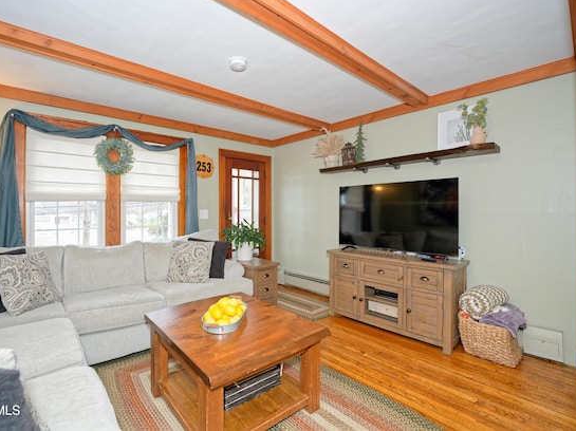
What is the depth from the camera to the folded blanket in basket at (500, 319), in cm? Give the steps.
Edge pixels: (478, 319), (526, 327)
True size parallel to the image plane ≈ 39.9 cm
Apparent size = √((526 - 478)² + (327 - 319)²) = 49 px
Focal length ≈ 300 px
Distance = focal length · true size / apparent size = 300 · 39.9 / 49 = 244.3 cm
